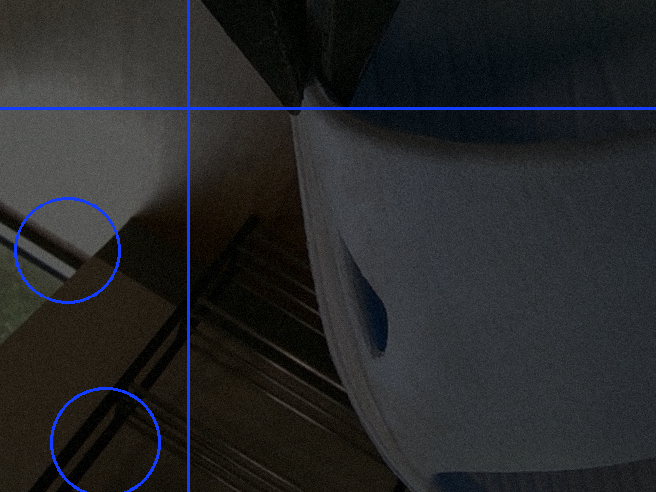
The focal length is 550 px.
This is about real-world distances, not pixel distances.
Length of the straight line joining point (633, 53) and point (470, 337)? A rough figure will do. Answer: 96 mm
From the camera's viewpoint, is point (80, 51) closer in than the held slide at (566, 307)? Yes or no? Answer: no
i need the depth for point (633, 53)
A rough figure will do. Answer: 131 mm
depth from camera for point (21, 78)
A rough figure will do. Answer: 972 mm
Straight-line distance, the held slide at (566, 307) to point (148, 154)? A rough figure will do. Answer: 963 mm
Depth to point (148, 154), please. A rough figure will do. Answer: 959 mm
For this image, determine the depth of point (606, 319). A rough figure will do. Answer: 75 mm
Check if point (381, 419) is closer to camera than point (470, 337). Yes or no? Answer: no
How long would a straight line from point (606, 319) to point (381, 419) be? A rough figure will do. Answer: 53 mm
